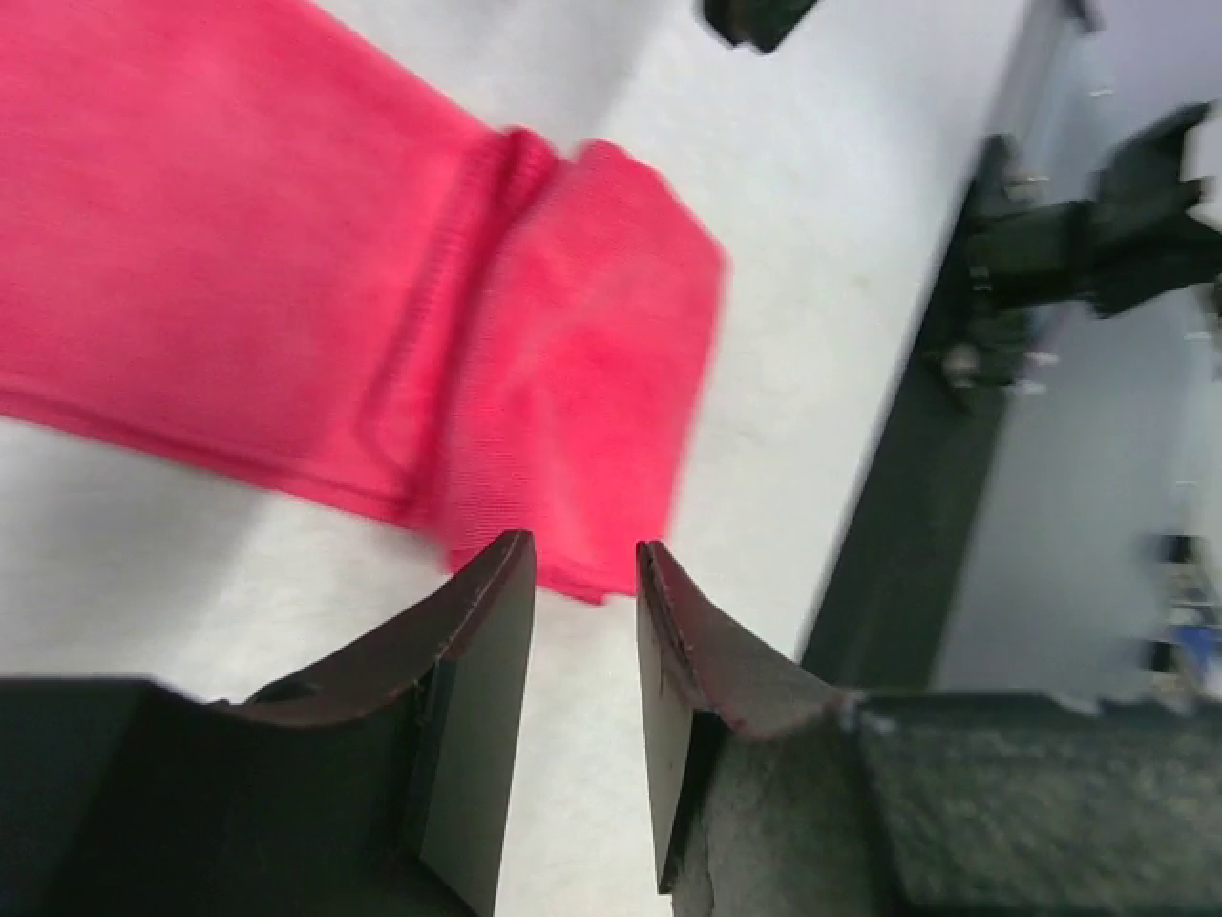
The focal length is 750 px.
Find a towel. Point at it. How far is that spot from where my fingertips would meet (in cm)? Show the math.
Where the fingertips would meet: pixel (581, 554), depth ≈ 14.9 cm
Towel: pixel (287, 276), depth ≈ 22.6 cm
Ahead = object depth − fingertip depth = 22.6 − 14.9 = 7.7 cm
Right of the fingertips ≈ -9.2 cm
Down from the fingertips ≈ -7.5 cm
Straight-line distance = √(ahead² + right² + down²) = √(7.7² + (-9.2)² + (-7.5)²) = 14.1 cm
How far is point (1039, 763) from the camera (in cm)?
3.2
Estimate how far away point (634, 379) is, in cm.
27.7
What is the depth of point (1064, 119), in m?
0.605
